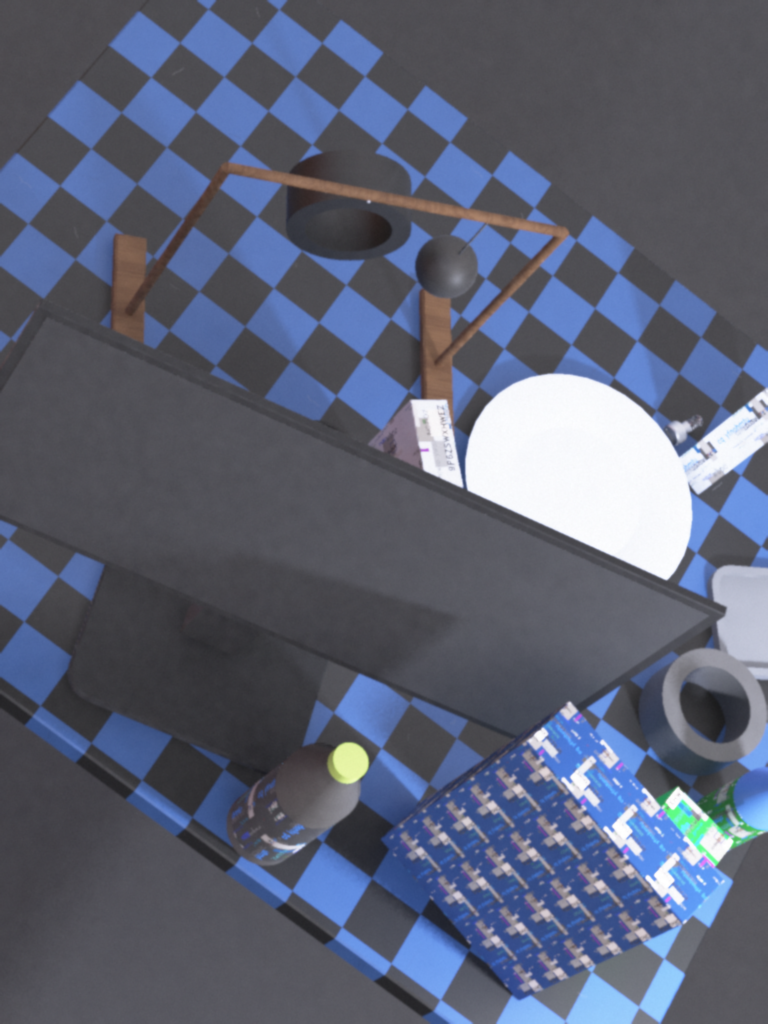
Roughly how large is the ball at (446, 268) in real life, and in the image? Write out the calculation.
True size ≈ 5.5 cm
Endpoints: (446, 235), (446, 297)
Size in the image = 297 - 235 = 62 px
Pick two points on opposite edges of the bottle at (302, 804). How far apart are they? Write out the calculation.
True size ≈ 6.7 cm
Endpoints: (274, 768), (324, 831)
Size in the image = sqrt((324 - 274)^2 + (831 - 768)^2) = 80 px
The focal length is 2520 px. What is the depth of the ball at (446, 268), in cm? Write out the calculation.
Distance = focal length * true size / size in the image = 2520 * 5.5 / 62 = 223.5 cm
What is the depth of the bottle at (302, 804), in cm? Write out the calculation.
Distance = focal length * true size / size in the image = 2520 * 6.7 / 80 = 211.1 cm
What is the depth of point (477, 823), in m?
2.106
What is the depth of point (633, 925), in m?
2.026
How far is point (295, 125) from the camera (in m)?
2.489
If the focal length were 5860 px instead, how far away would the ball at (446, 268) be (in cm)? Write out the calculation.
Distance = focal length * true size / size in the image = 5860 * 5.5 / 62 = 519.8 cm
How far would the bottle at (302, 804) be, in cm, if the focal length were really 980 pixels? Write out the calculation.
Distance = focal length * true size / size in the image = 980 * 6.7 / 80 = 82.1 cm
